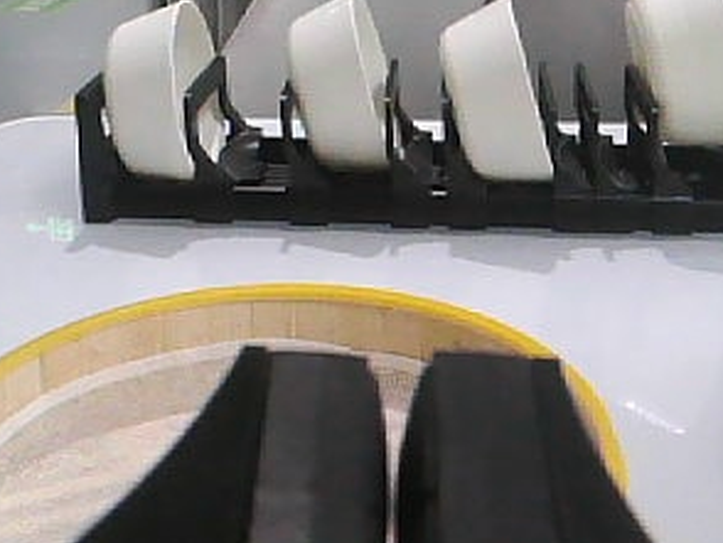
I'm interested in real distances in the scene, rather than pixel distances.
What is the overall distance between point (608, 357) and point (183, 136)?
28.7 cm

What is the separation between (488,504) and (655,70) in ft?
2.09

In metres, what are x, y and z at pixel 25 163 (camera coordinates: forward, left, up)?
(0.838, 0.232, 0.075)

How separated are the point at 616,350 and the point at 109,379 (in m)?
0.24

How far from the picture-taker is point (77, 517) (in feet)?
1.38

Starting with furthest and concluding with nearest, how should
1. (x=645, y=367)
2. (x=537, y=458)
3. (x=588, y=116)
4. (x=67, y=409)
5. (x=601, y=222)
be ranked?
1. (x=588, y=116)
2. (x=601, y=222)
3. (x=645, y=367)
4. (x=67, y=409)
5. (x=537, y=458)

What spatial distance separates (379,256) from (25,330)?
0.20m

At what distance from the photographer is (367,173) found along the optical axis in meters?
0.73

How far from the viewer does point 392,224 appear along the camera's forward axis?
72.2cm

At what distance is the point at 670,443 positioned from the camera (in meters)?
0.50

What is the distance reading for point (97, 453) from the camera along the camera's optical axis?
45.2 centimetres

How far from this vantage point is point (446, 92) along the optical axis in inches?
28.05

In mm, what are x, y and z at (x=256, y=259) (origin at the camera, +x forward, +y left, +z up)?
(681, 59, 7)

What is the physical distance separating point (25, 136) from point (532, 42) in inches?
17.46

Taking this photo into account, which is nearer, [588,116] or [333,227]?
[333,227]

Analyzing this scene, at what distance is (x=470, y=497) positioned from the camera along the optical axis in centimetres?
9.2

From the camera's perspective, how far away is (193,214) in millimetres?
728

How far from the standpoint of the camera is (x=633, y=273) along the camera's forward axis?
659 mm

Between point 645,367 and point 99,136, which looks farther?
point 99,136

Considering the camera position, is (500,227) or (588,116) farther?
(588,116)

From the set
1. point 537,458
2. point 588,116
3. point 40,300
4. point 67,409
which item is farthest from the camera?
point 588,116

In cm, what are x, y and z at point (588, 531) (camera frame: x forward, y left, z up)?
(8.9, -1.7, -1.9)
